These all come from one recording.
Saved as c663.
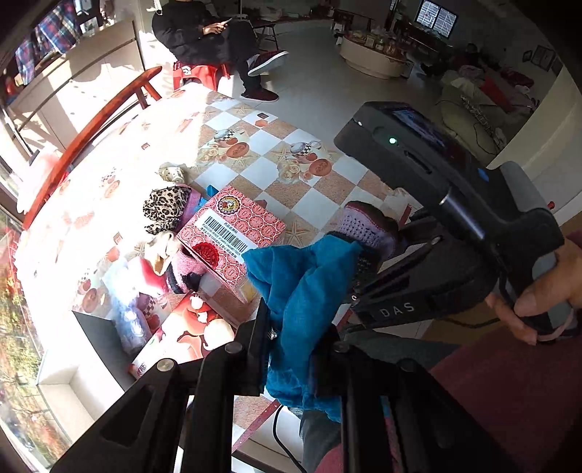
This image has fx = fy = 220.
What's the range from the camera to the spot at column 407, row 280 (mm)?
104

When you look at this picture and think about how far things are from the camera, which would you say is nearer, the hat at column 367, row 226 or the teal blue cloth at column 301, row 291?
teal blue cloth

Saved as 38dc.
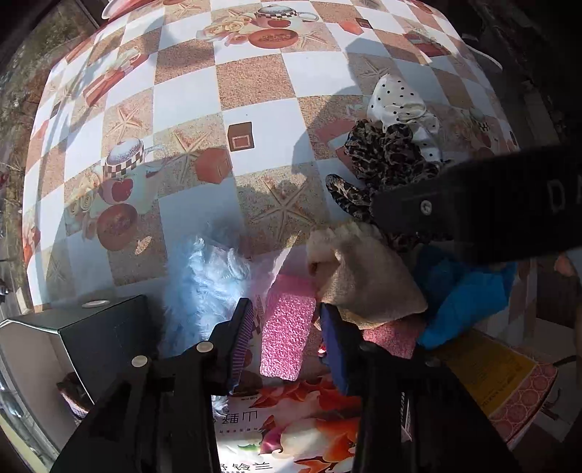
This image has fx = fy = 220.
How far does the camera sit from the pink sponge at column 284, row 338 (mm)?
101

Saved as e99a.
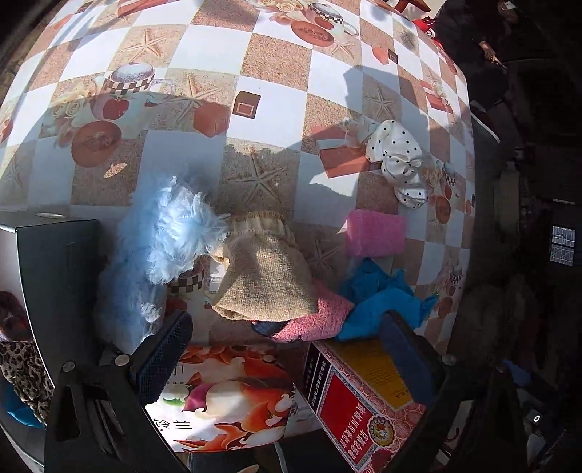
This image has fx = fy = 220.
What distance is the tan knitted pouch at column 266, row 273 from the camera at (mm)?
127

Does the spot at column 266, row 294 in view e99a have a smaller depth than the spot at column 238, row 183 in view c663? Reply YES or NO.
YES

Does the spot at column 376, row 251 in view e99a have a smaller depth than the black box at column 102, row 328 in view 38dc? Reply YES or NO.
NO

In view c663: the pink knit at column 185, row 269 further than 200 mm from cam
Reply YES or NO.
YES

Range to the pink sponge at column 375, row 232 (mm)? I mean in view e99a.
201

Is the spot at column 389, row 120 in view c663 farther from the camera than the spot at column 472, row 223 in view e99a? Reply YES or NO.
NO

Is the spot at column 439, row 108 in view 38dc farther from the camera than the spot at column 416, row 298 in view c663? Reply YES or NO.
YES

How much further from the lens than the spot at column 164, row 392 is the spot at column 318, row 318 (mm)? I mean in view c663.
29

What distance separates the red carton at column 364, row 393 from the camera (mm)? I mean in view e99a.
118

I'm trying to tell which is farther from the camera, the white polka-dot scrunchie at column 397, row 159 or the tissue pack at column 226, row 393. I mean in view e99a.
white polka-dot scrunchie

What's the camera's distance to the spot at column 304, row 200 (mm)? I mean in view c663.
396

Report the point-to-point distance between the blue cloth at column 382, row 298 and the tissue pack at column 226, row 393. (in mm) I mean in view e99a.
135

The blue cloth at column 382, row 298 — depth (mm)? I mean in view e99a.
161

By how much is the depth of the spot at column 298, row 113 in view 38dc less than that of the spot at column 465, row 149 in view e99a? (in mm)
124

